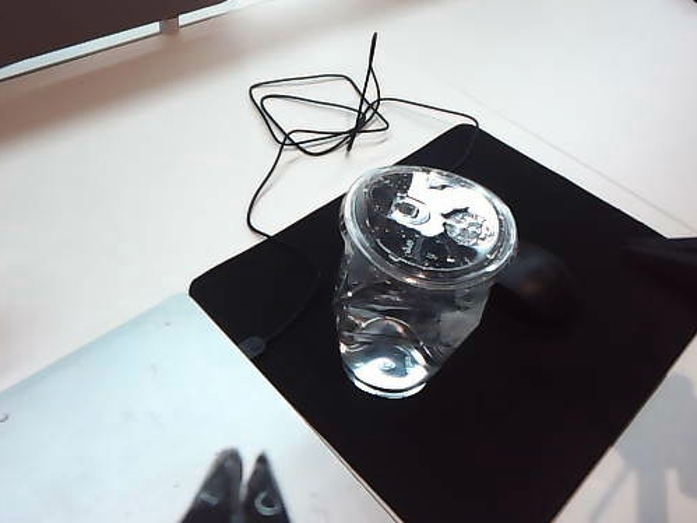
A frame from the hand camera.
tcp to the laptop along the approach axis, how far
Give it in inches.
It's 7.8 in.

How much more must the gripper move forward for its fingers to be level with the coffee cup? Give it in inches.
Close to 8.6 in.

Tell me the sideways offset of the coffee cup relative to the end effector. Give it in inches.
Looks like 2.6 in right.

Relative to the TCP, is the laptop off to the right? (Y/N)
N

